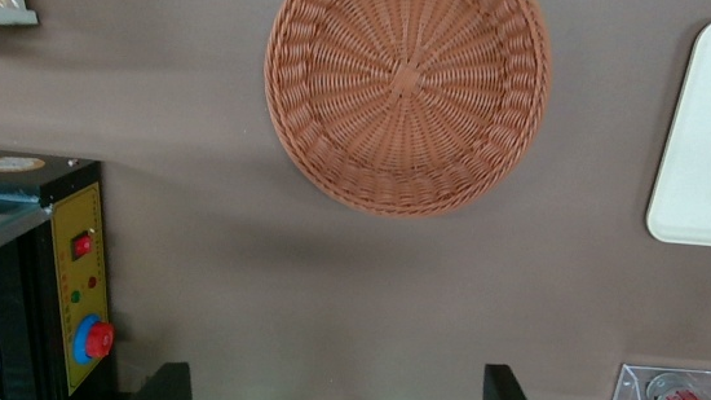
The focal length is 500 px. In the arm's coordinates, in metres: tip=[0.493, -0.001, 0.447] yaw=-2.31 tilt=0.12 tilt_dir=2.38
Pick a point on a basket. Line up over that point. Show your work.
Basket: pixel (406, 88)
Going straight down, the gripper lands at: (366, 148)
Error right in the image ≈ 0.046 m
Error up in the image ≈ 0.067 m
Image right, in the arm's axes = (cos(yaw), sin(yaw)) = (cos(-2.31), sin(-2.31)) = (-0.674, -0.739)
Image up, in the arm's axes = (-sin(yaw), cos(yaw)) = (0.739, -0.674)
Move = error right * image right + error up * image up = 0.046 * (-0.674, -0.739) + 0.067 * (0.739, -0.674) = (0.019, -0.079) m
Goal = tip + move = (0.493, -0.001) + (0.019, -0.079) = (0.512, -0.080) m
Distance to move = sqrt(0.019^2 + (-0.079)^2) = 0.081 m
Lined up before moving (within 0.02 m)? 0.081 >= 0.02, so no
